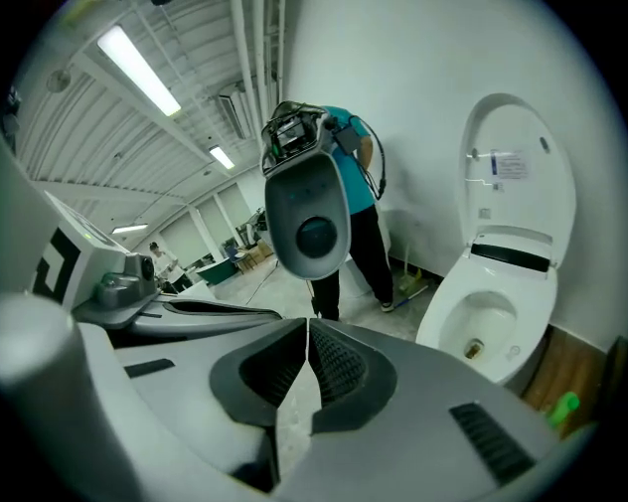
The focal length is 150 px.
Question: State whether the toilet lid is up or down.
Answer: The toilet lid is up.

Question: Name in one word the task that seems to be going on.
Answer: Cleaning

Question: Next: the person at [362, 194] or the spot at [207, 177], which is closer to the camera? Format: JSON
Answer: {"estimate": "person at [362, 194]"}

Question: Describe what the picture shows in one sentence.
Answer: A fisheye view over a grey gripper shows a white toilet on the right, a person in a blue top partly hidden behind a grey device in the middle, and a large room with ceiling lights behind.

